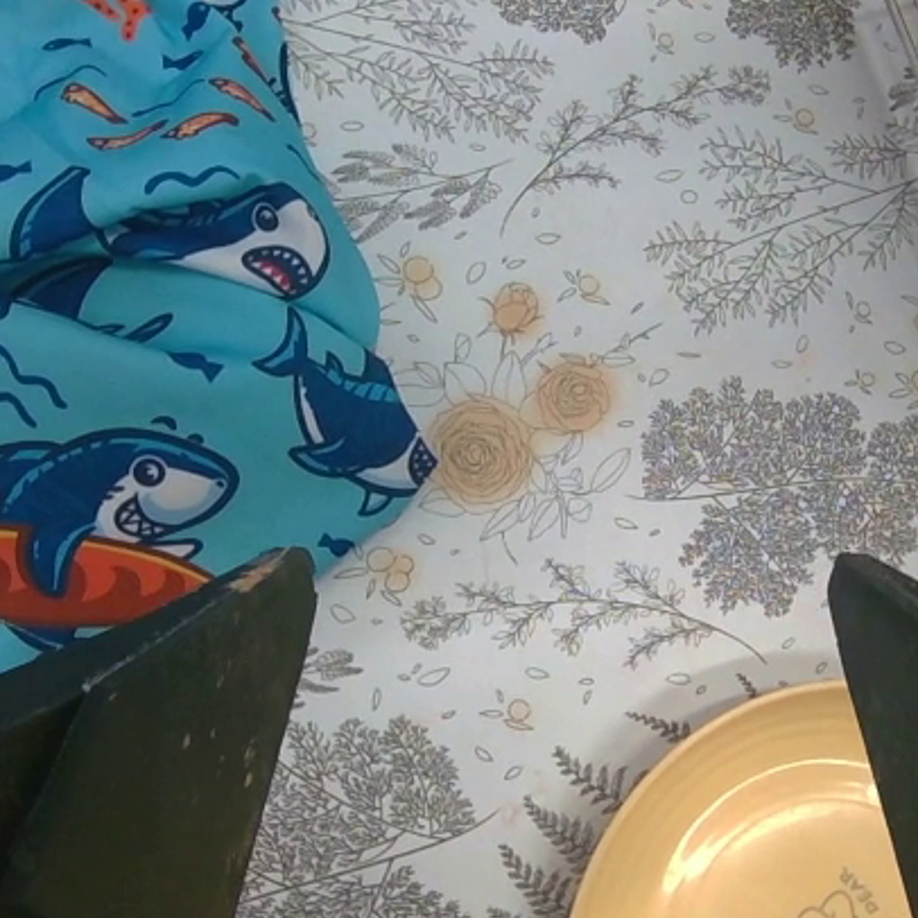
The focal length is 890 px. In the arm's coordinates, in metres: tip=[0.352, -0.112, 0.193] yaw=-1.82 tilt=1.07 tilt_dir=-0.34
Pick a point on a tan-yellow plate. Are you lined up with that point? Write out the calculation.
Tan-yellow plate: pixel (740, 880)
Spot straight below the gripper: (499, 603)
Gap right in the picture ≈ 0.086 m
Gap up in the picture ≈ -0.096 m
Picture right, in the arm's axes = (cos(yaw), sin(yaw)) = (cos(-1.82), sin(-1.82)) = (-0.247, -0.969)
Picture up, in the arm's axes = (-sin(yaw), cos(yaw)) = (0.969, -0.247)
Move = gap right · picture right + gap up · picture up = 0.086 · (-0.247, -0.969) + (-0.096) · (0.969, -0.247) = (-0.114, -0.060) m
Goal = tip + move = (0.352, -0.112) + (-0.114, -0.060) = (0.238, -0.172) m
Distance to move = √((-0.114)² + (-0.060)²) = 0.129 m
Lined up (within 0.02 m)? 0.129 ≥ 0.02, so no
